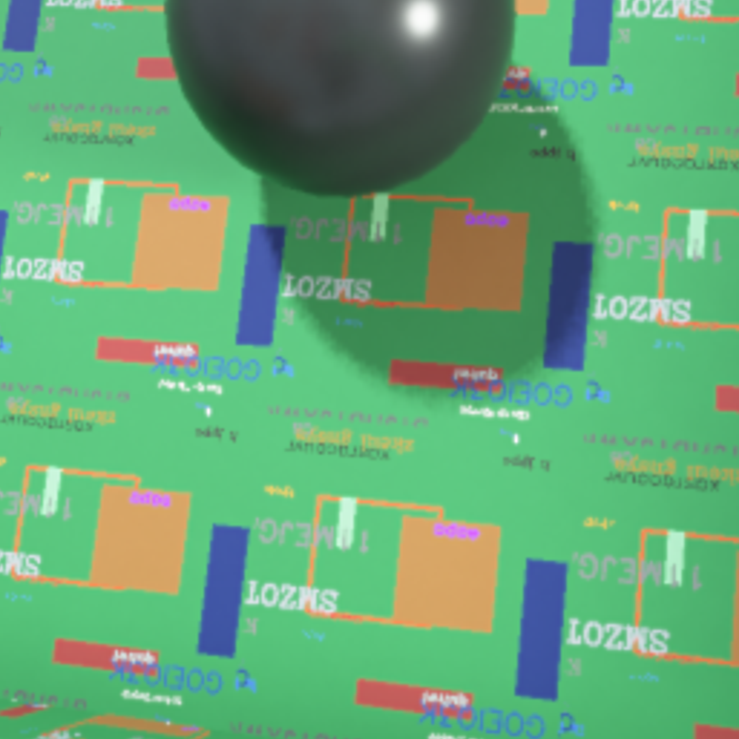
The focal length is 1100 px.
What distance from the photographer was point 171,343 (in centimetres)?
20.5

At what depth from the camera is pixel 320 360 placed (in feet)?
0.66

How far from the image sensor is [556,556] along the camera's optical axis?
0.19 meters

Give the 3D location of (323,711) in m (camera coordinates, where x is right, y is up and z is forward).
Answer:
(-0.008, -0.059, 0.189)

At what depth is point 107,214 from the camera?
0.695 feet

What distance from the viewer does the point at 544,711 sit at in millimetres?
184

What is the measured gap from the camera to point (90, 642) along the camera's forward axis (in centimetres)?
19.8

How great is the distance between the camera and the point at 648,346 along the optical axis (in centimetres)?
19.1

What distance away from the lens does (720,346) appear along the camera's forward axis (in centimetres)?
19.0
